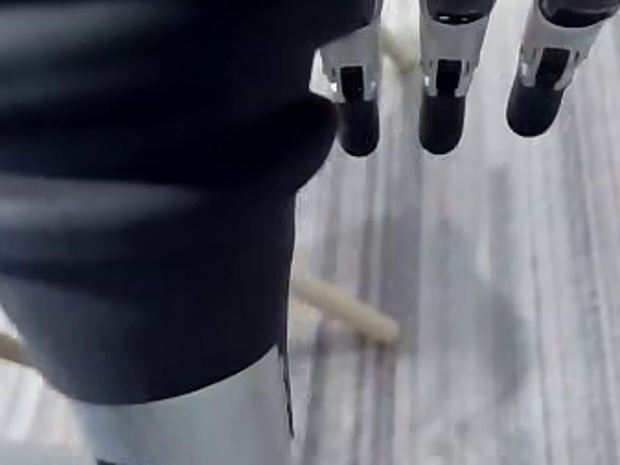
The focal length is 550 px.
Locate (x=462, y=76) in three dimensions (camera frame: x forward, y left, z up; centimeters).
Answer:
(14.8, -4.1, 4.2)

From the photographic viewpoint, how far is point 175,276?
1.94 inches

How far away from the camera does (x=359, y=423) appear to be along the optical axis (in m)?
0.508

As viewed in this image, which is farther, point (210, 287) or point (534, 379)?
point (534, 379)

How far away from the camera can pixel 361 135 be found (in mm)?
155

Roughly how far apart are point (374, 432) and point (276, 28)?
492 mm

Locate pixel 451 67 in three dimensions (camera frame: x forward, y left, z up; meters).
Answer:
(0.143, -0.037, 0.043)

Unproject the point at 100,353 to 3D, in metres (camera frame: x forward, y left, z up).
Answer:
(0.052, 0.019, -0.011)

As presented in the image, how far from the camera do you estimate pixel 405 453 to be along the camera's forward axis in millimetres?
462

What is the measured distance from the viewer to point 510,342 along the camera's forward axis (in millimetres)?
437

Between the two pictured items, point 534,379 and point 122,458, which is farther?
point 534,379

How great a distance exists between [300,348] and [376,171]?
0.726 ft

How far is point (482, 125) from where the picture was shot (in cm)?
56.5

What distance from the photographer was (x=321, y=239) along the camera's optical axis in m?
0.666

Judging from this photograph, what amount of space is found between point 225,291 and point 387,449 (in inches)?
18.53

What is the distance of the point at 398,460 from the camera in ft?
1.525

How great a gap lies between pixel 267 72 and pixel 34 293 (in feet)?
0.090

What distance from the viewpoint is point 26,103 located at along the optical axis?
4.5 cm

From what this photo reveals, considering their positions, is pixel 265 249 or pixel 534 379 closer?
pixel 265 249

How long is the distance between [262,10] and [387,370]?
495 mm

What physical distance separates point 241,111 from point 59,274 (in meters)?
0.020
